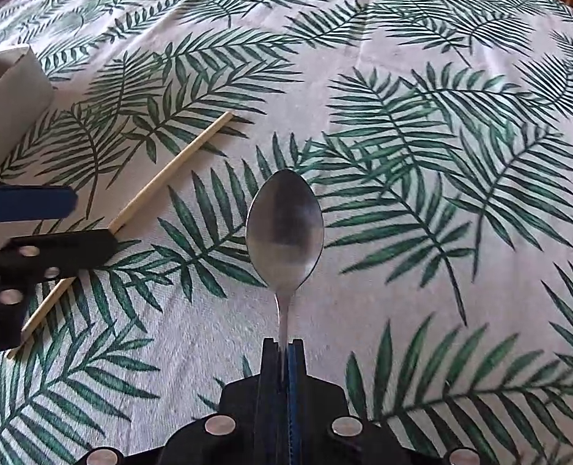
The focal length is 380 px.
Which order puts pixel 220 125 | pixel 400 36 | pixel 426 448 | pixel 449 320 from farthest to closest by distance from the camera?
1. pixel 400 36
2. pixel 220 125
3. pixel 449 320
4. pixel 426 448

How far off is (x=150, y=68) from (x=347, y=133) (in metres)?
0.173

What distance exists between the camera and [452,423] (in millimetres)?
129

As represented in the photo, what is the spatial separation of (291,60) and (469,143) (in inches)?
5.56

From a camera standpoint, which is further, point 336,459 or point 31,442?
point 31,442

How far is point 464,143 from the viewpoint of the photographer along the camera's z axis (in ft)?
0.684

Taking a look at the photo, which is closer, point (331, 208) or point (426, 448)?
point (426, 448)

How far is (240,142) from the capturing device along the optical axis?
0.217 meters

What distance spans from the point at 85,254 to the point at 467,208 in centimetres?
18.7

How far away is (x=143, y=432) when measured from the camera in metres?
0.134

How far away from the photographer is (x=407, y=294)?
0.160 m

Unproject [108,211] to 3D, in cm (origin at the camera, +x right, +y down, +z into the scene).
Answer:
(-10.1, -1.3, 19.7)

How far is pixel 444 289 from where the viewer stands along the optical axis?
16.0 centimetres

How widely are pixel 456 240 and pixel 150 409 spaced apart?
0.162m

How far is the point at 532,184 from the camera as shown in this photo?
19.0 centimetres

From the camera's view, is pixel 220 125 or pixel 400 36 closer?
pixel 220 125

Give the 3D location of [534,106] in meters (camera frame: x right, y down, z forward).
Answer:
(0.188, -0.100, 0.230)

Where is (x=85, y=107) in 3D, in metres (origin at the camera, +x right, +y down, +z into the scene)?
(-0.157, -0.102, 0.256)

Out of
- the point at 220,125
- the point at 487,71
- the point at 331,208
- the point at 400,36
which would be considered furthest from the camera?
the point at 400,36

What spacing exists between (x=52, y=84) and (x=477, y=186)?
36.0 cm

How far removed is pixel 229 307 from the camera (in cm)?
16.3

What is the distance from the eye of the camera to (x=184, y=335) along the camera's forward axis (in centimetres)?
15.7

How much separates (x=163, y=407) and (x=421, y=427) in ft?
0.351
